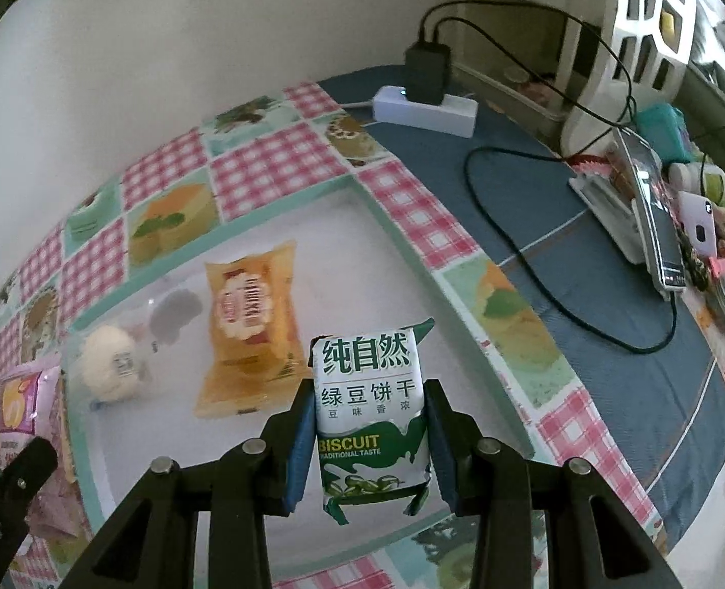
Point (497, 288) appears at a camera distance of 0.211 m.
Point (606, 153) appears at a camera distance of 0.293 m.
Point (255, 138) appears at a camera distance of 0.321 m.
Point (352, 70) appears at a camera distance of 0.407 m.
Point (162, 102) appears at a camera distance of 0.304 m.
Point (461, 408) appears at a camera distance of 0.172 m.
The straight-line distance between point (606, 153) and point (352, 70) is 0.397 m.
In this image, the depth of point (416, 210) is roughly 0.252 m.
